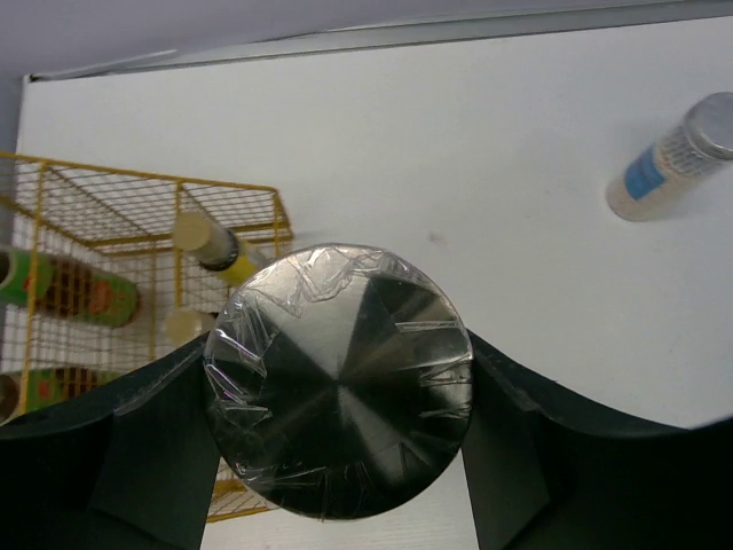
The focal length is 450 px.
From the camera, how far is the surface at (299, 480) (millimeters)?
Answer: 104 millimeters
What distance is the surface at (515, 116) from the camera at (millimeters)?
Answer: 537 millimeters
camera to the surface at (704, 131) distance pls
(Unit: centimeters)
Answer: 36.3 centimeters
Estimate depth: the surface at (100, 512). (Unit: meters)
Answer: 0.071 meters
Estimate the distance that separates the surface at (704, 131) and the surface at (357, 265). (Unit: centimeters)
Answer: 39.6 centimeters
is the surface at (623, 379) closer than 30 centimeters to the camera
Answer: no
